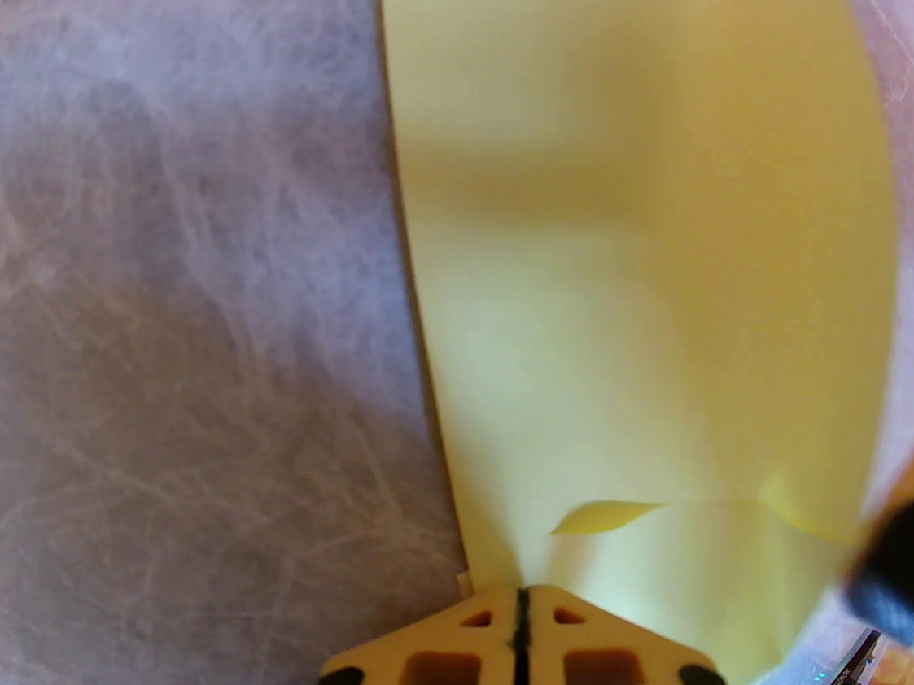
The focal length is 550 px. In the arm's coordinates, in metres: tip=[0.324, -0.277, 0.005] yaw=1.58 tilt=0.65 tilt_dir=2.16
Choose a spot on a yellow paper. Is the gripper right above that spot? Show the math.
Yellow paper: pixel (646, 172)
Where the gripper would land: (476, 580)
Error right in the image: about 0.028 m
Error up in the image: about 0.073 m
Image right, in the arm's axes = (cos(yaw), sin(yaw)) = (cos(1.58), sin(1.58)) = (-0.009, 1.000)
Image up, in the arm's axes = (-sin(yaw), cos(yaw)) = (-1.000, -0.009)
Move = error right * image right + error up * image up = 0.028 * (-0.009, 1.000) + 0.073 * (-1.000, -0.009) = (-0.073, 0.027) m
Target = tip + move = (0.324, -0.277) + (-0.073, 0.027) = (0.251, -0.250) m
Length of the move = sqrt((-0.073)^2 + 0.027^2) = 0.078 m
Lined up (within 0.02 m)? 0.078 >= 0.02, so no
